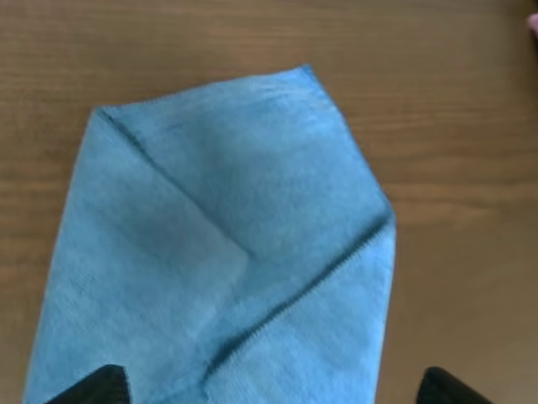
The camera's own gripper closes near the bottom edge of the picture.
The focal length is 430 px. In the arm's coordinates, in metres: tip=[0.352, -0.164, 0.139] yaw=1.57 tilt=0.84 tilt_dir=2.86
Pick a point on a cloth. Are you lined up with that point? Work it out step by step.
Cloth: at (218, 284)
Going straight down, the gripper lands at: (184, 389)
Gap right in the image ≈ 0.015 m
Gap up in the image ≈ 0.057 m
Image right, in the arm's axes = (cos(yaw), sin(yaw)) = (cos(1.57), sin(1.57)) = (0.001, 1.000)
Image up, in the arm's axes = (-sin(yaw), cos(yaw)) = (-1.000, 0.001)
Move = gap right * image right + gap up * image up = 0.015 * (0.001, 1.000) + 0.057 * (-1.000, 0.001) = (-0.057, 0.015) m
Goal = tip + move = (0.352, -0.164) + (-0.057, 0.015) = (0.295, -0.149) m
Length of the move = sqrt((-0.057)^2 + 0.015^2) = 0.059 m
Lined up (within 0.02 m)? 0.059 >= 0.02, so no
